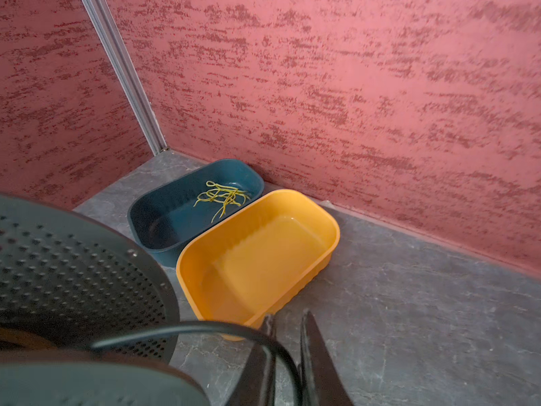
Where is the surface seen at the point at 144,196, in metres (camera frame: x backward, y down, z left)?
(-0.471, -0.012, 0.248)

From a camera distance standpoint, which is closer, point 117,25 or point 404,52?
point 404,52

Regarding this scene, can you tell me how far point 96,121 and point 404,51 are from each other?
697mm

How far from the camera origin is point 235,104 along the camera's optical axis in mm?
497

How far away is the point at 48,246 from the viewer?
0.103 m

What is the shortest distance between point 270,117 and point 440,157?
0.310m

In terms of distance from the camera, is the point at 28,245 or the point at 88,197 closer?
the point at 28,245

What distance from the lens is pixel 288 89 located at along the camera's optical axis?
1.331 feet

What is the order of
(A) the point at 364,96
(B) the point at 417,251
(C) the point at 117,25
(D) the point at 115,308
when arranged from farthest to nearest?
(C) the point at 117,25
(B) the point at 417,251
(A) the point at 364,96
(D) the point at 115,308

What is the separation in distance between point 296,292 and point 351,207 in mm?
234

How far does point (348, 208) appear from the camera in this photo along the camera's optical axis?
498mm

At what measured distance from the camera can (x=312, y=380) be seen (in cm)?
6.2

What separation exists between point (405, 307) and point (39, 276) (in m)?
0.400

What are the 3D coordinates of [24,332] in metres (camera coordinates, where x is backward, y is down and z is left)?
(-0.111, 0.054, 0.109)

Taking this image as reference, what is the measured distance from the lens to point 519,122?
0.863ft

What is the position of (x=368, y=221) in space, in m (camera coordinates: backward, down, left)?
(-0.454, 0.035, -0.201)

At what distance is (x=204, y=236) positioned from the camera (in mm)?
388

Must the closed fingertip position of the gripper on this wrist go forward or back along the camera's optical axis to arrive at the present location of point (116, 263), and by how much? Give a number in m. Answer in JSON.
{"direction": "forward", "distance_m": 0.026}

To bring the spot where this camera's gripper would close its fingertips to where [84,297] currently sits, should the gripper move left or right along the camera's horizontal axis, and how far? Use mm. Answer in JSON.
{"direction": "left", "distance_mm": 97}

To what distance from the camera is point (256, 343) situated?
7.7 cm

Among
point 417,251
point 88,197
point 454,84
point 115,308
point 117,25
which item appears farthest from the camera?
point 88,197

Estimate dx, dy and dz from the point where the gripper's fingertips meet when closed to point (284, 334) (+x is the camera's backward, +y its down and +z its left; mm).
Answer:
(-236, 129, -16)

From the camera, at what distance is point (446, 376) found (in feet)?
0.907

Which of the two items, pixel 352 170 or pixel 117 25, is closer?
pixel 352 170

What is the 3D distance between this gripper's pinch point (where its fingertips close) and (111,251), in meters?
0.090

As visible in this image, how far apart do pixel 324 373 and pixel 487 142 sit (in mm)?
384

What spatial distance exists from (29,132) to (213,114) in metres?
0.381
